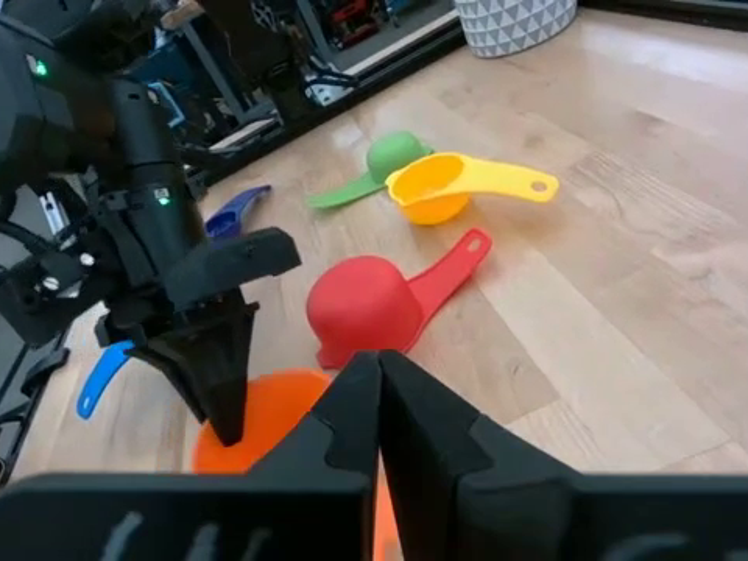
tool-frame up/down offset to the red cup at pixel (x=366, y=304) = down: 66 mm
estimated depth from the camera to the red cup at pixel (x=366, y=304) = 313 mm
